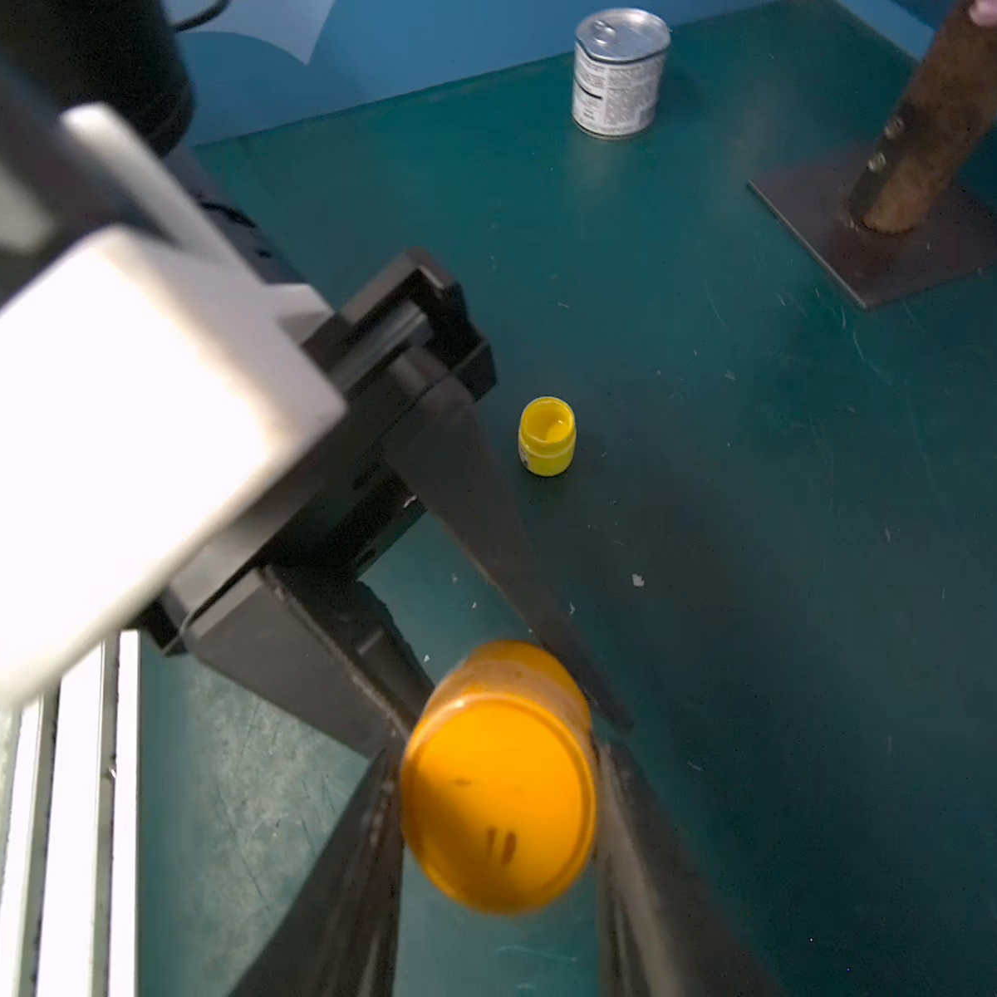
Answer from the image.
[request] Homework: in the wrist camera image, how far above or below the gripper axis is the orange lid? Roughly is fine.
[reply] Up 10 millimetres
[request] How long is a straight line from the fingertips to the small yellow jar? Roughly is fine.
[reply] Approximately 237 millimetres
